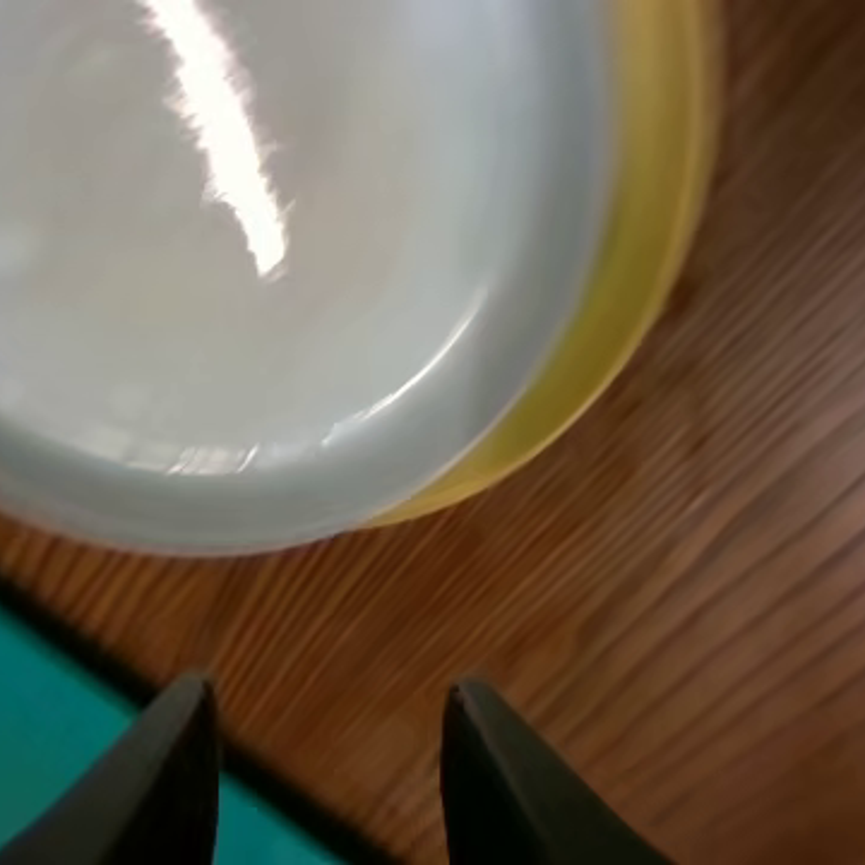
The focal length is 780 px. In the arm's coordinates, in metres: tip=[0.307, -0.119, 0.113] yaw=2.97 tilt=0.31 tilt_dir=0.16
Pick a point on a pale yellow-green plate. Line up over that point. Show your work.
Pale yellow-green plate: at (652, 205)
Spot straight below the gripper: (468, 344)
Offset right in the image ≈ 0.036 m
Offset up in the image ≈ 0.037 m
Image right, in the arm's axes = (cos(yaw), sin(yaw)) = (cos(2.97), sin(2.97)) = (-0.985, 0.171)
Image up, in the arm's axes = (-sin(yaw), cos(yaw)) = (-0.171, -0.985)
Move = offset right * image right + offset up * image up = 0.036 * (-0.985, 0.171) + 0.037 * (-0.171, -0.985) = (-0.042, -0.030) m
Target = tip + move = (0.307, -0.119) + (-0.042, -0.030) = (0.265, -0.149) m
Distance to move = sqrt((-0.042)^2 + (-0.030)^2) = 0.052 m
Lined up already (within 0.02 m)? 0.052 >= 0.02, so no
